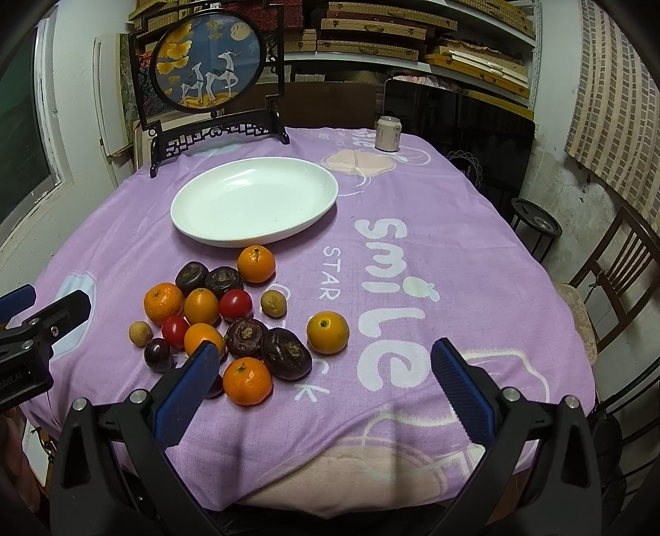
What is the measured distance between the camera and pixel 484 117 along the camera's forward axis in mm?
1002

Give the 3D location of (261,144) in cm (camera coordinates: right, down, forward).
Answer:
(-18.0, -34.9, 62.8)

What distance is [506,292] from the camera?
255mm

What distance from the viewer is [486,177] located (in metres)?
1.218

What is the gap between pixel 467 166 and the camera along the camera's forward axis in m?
1.196

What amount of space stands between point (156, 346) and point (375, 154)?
0.582 meters

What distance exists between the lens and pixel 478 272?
281 mm

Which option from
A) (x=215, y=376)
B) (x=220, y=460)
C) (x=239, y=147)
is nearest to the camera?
(x=215, y=376)

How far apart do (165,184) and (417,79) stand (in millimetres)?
1305

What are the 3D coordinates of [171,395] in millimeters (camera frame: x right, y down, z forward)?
(-51, 41, 64)

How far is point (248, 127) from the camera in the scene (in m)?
0.617

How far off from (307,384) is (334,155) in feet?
1.669

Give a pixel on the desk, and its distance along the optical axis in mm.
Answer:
(474, 289), 262 mm

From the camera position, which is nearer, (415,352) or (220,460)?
(220,460)

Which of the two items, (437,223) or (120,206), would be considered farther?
(120,206)

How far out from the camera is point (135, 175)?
0.517 metres

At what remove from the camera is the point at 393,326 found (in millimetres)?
231

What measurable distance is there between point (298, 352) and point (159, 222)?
0.310m
